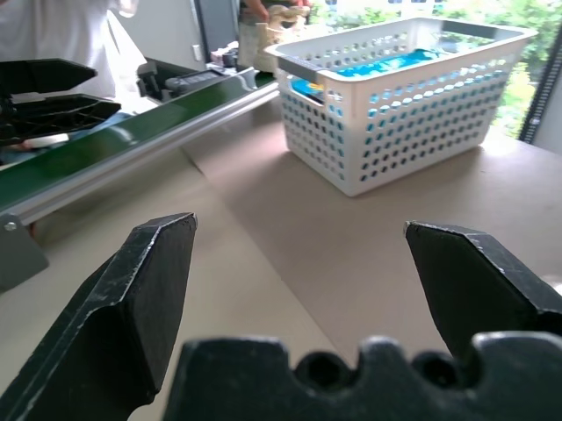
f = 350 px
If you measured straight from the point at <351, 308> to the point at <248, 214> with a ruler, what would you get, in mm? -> Approximately 162 mm.
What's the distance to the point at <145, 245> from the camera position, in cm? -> Approximately 7.1 cm.
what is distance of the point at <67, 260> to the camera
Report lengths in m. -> Approximately 0.349 m.
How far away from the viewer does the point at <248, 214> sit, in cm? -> Approximately 38.8 cm.
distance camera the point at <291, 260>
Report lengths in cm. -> Approximately 32.5 cm.
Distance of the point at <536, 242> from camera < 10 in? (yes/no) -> No.
